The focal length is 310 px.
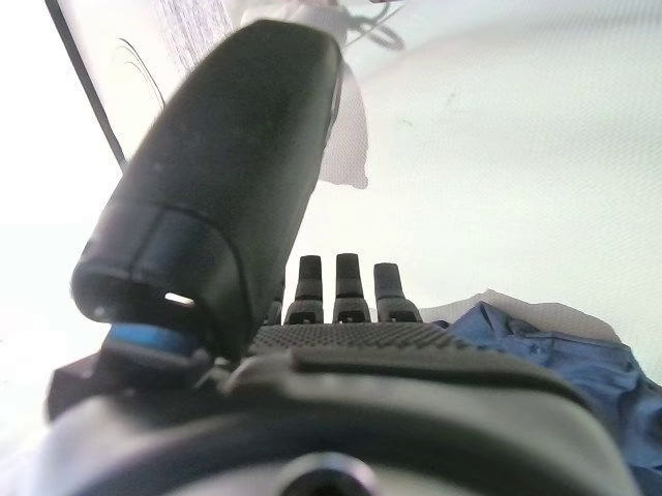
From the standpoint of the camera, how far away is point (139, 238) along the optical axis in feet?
0.164

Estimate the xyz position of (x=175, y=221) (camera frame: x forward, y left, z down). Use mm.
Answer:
(50, 21, -4)

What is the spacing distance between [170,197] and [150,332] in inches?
0.99

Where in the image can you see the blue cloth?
(559,351)

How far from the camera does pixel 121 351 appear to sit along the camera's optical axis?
59mm

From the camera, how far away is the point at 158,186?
0.053 metres

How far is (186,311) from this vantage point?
52 mm

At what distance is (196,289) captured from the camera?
0.164 ft

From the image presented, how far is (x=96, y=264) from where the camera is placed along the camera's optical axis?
0.167ft

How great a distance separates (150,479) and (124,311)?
0.027 meters

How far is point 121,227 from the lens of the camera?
2.02 inches

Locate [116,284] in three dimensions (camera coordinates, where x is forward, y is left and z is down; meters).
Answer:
(0.052, 0.031, 0.006)

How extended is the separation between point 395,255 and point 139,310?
371 mm

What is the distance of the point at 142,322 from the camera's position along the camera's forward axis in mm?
57
